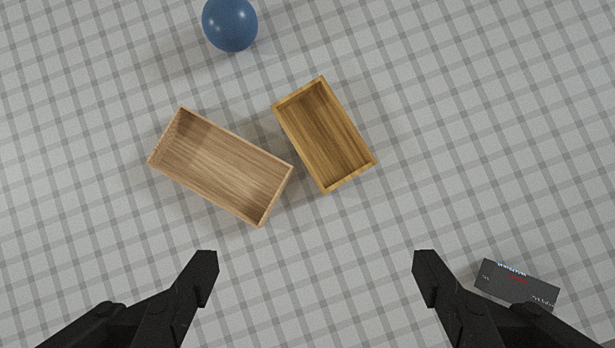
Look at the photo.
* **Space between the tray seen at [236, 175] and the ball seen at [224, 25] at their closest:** 0.069 m
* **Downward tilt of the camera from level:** 84 degrees
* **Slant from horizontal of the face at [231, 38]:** 63 degrees
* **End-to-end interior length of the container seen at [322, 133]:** 0.097 m
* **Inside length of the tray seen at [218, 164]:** 0.131 m
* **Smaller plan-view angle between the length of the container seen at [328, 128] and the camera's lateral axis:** 59 degrees
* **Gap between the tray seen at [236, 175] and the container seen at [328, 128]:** 0.011 m
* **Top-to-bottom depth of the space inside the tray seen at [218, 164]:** 0.019 m
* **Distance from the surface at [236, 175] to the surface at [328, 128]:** 0.111 m
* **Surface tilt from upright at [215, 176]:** 90 degrees
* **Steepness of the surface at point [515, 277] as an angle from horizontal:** 0 degrees
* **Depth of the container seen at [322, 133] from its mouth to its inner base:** 0.018 m
